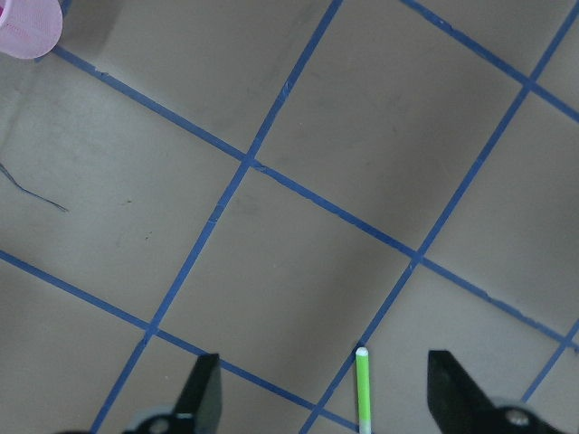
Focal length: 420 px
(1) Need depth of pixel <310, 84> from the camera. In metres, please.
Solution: 0.47 m.
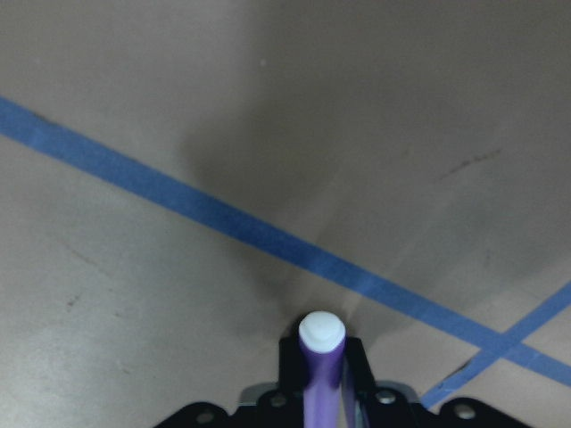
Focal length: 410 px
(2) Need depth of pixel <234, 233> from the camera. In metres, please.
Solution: 0.12 m.
